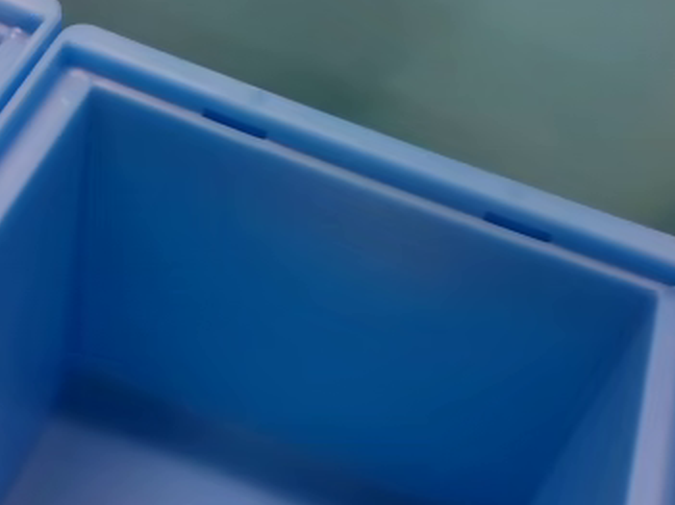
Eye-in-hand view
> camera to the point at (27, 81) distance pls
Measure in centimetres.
24.9 centimetres
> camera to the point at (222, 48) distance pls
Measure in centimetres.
44.4 centimetres
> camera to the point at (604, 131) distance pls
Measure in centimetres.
43.8 centimetres
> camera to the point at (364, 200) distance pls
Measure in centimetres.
26.0 centimetres
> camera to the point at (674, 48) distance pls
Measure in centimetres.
40.9 centimetres
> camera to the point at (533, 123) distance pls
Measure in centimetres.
44.2 centimetres
